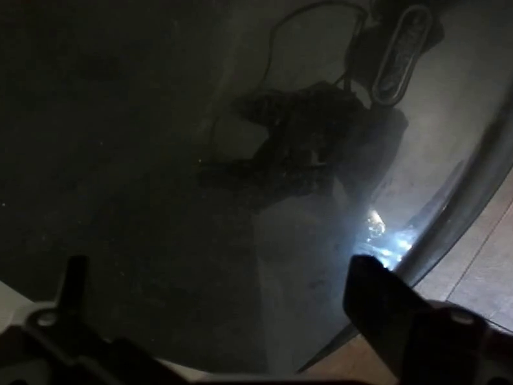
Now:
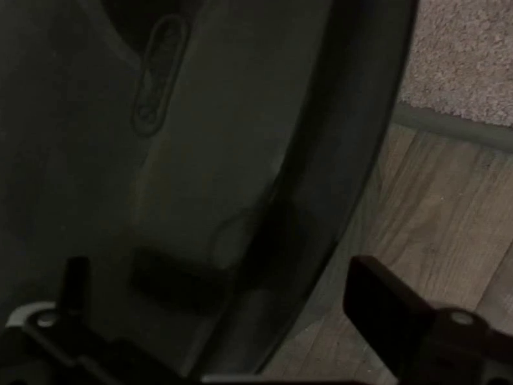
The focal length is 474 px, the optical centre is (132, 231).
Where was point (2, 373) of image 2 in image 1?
on the gripper
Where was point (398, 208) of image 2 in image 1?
hidden
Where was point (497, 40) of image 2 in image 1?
out of view
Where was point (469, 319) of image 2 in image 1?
on the gripper
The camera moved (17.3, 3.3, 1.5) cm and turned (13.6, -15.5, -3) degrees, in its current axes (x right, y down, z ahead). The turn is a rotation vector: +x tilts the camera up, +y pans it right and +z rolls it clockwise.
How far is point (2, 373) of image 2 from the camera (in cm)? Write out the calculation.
Match in image 1: it moves with the camera, so can't triangulate
Depth by eye ≈ 11.0 cm
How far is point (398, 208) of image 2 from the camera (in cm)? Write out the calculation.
Match in image 1: hidden, so can't triangulate
Depth by eye ≈ 69.9 cm
